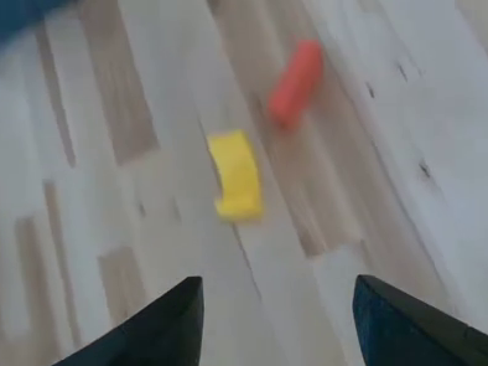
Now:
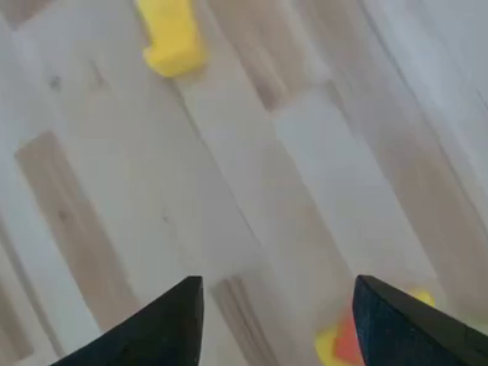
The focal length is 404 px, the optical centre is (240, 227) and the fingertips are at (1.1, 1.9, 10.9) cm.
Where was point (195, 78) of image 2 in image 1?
[253, 226]
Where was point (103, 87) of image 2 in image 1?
[178, 220]
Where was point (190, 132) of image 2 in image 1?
[242, 266]
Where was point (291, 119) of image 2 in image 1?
[326, 266]
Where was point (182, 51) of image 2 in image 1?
[244, 207]
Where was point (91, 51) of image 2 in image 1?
[174, 193]
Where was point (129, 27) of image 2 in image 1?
[208, 181]
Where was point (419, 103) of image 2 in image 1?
[435, 267]
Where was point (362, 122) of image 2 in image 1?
[385, 277]
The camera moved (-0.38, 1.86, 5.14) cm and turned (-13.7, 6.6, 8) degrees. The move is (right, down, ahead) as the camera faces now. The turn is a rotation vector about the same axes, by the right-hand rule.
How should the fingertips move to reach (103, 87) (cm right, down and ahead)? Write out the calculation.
Same point in image 1: (178, 220)
Lens distortion: small
Without the rotation = (178, 220) rotated by (13.7, -6.6, -8) degrees = (119, 133)
Shift in y = 133 - 87 = 46 px
Pixels from centre = 133 - 227 = -94 px
Depth = (focal length × move down - pixels from centre × move ahead) / shift = (404 × 1.86 - (-94) × 5.14) / 46 = (751.44 - (-483.16)) / 46 = 1234.6 / 46 = 26.8 cm
Right of the camera ≈ -9.2 cm
Down from the camera ≈ -9.4 cm
Offset = (right, down, depth) - fingertips = (-9.2, -9.4, 26.8) - (1.1, 1.9, 10.9) = (-10.3, -11.3, 15.9) cm
If I closed now, would that point be between the fingertips? no
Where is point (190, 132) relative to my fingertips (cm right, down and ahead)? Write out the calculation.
Same point in image 1: (242, 266)
Lens distortion: small
Without the rotation = (242, 266) rotated by (13.7, -6.6, -8) degrees = (194, 172)
Shift in y = 172 - 132 = 40 px
Pixels from centre = 172 - 227 = -55 px
Depth = (focal length × move down - pixels from centre × move ahead) / shift = (404 × 1.86 - (-55) × 5.14) / 40 = (751.44 - (-282.7)) / 40 = 1034.14 / 40 = 25.9 cm
Right of the camera = (x - centre x) × depth / focal length = (190 - 240) × 25.9 / 404 = -3.2 cm
Down from the camera = (y - centre y) × depth / focal length = (132 - 227) × 25.9 / 404 = -6.1 cm
Offset = (right, down, depth) - fingertips = (-3.2, -6.1, 25.9) - (1.1, 1.9, 10.9) = (-4.3, -8.0, 15.0) cm
If I closed now, would that point be between the fingertips? no
